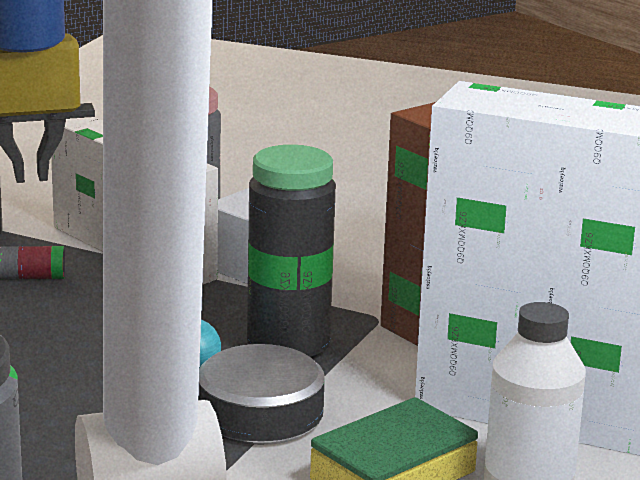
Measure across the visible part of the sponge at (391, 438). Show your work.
Physical span ~ 10.5 cm
Opposite edges: (312, 438), (477, 438)
Span in pixels = 477 - 312 = 165 px
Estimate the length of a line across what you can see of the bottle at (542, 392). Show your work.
Physical span ~ 5.5 cm
Opposite edges: (491, 388), (582, 396)
Span in pixels = sqrt((582 - 491)**2 + (396 - 388)**2) = 91 px
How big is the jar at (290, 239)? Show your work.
Physical span ~ 14.4 cm
Opposite edges: (288, 347), (293, 145)
Span in pixels = sqrt((293 - 288)**2 + (347 - 145)**2) = 202 px
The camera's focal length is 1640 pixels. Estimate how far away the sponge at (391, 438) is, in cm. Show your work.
Distance = focal length * physical span / span in pixels = 1640 * 10.5 / 165 = 104.4 cm
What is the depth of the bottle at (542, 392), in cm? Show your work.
Distance = focal length * physical span / span in pixels = 1640 * 5.5 / 91 = 99.1 cm
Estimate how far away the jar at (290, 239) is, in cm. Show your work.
Distance = focal length * physical span / span in pixels = 1640 * 14.4 / 202 = 116.9 cm
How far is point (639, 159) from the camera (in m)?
1.00
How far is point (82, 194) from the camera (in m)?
1.36
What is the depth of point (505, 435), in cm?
100.2
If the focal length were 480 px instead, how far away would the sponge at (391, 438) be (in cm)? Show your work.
Distance = focal length * physical span / span in pixels = 480 * 10.5 / 165 = 30.5 cm
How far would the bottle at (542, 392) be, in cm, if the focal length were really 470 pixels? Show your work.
Distance = focal length * physical span / span in pixels = 470 * 5.5 / 91 = 28.4 cm
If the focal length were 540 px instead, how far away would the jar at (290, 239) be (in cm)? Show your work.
Distance = focal length * physical span / span in pixels = 540 * 14.4 / 202 = 38.5 cm
